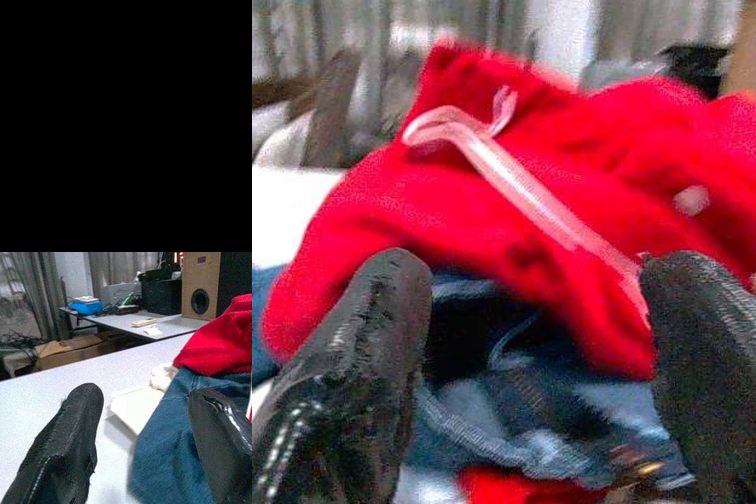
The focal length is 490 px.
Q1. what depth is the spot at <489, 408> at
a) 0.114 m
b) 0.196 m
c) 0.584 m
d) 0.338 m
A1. b

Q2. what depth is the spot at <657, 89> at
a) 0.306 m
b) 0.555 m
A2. a

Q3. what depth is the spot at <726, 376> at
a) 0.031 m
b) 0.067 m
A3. b

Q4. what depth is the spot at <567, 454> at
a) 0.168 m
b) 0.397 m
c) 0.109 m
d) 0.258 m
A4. a

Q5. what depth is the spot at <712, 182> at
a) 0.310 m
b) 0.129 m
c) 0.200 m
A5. c

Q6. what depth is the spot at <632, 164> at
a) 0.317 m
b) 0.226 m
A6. b

